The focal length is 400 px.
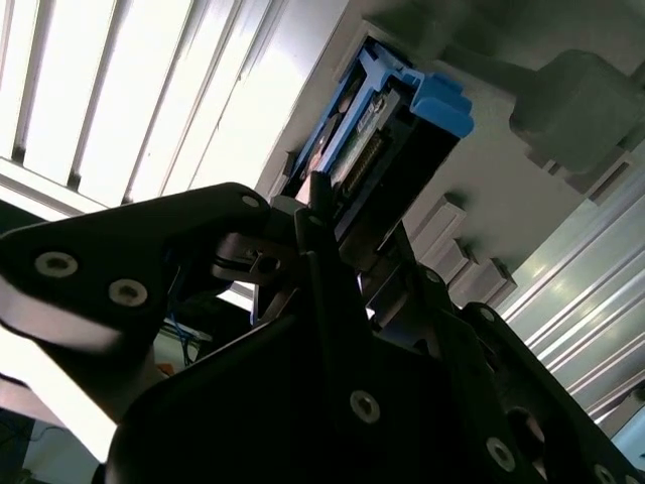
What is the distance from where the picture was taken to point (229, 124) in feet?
0.87

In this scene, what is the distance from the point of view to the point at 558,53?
0.764 feet

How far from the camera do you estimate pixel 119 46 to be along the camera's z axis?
0.24m

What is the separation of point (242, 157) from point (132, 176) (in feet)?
0.28

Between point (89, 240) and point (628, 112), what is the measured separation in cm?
14.5

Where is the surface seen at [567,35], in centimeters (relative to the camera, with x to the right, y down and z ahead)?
(14.2, -11.8, 22.8)

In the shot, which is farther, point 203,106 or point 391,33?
point 203,106

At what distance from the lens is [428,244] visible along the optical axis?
0.29 metres

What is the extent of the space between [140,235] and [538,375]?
102 mm

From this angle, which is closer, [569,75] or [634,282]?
[569,75]

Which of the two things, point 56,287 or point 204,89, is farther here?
point 204,89

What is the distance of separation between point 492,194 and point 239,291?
0.21 metres

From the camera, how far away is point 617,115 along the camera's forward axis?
11.6 cm

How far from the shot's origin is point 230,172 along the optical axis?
0.28 m

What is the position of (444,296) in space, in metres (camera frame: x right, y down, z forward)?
(0.036, 0.017, 0.116)

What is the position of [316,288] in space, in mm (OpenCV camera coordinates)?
(-1, 11, 87)

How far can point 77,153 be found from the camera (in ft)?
0.92

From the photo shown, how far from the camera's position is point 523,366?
0.10 metres

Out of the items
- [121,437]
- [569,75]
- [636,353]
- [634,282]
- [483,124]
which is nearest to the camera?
[121,437]

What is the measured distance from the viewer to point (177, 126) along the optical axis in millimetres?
268

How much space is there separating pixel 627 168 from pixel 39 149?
0.39 meters

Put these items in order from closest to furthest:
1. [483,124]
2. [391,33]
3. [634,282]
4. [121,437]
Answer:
[121,437]
[391,33]
[483,124]
[634,282]

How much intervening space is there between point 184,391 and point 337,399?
0.080 feet
